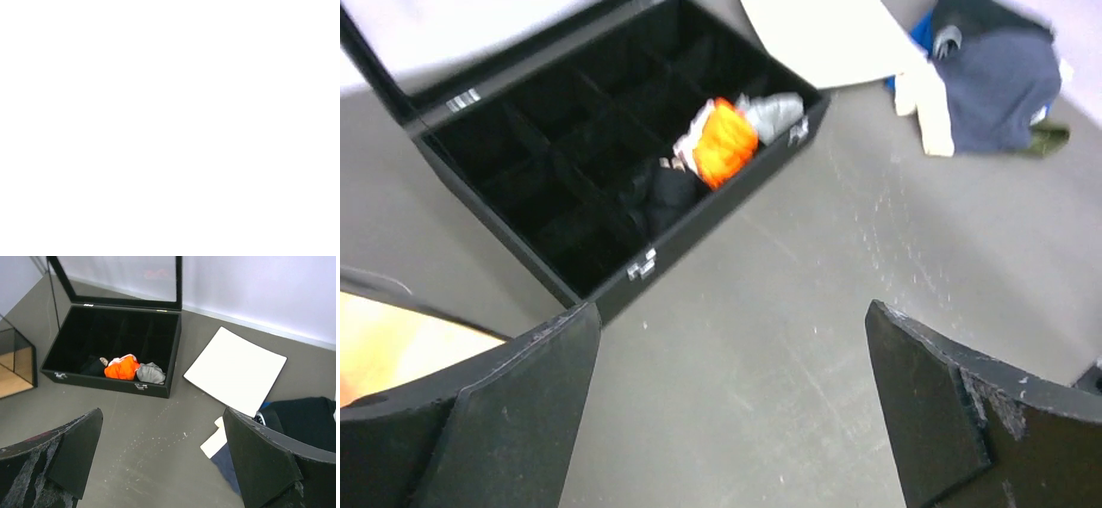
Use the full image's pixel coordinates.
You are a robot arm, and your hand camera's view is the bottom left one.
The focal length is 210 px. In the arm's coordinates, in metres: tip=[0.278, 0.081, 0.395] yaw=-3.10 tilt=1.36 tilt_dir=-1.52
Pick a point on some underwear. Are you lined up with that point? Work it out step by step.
Underwear: at (302, 418)
Going straight down, the gripper lands at: (174, 467)
Gap right in the picture ≈ 0.288 m
Gap up in the picture ≈ 0.089 m
Picture right, in the arm's axes = (cos(yaw), sin(yaw)) = (cos(-3.10), sin(-3.10)) = (-0.999, -0.042)
Picture up, in the arm's axes = (-sin(yaw), cos(yaw)) = (0.042, -0.999)
Move = gap right × picture right + gap up × picture up = 0.288 × (-0.999, -0.042) + 0.089 × (0.042, -0.999) = (-0.284, -0.101) m
Target = tip + move = (0.278, 0.081) + (-0.284, -0.101) = (-0.006, -0.020) m
Distance to move = √((-0.284)² + (-0.101)²) = 0.301 m
Lined up (within 0.02 m)? 0.301 ≥ 0.02, so no
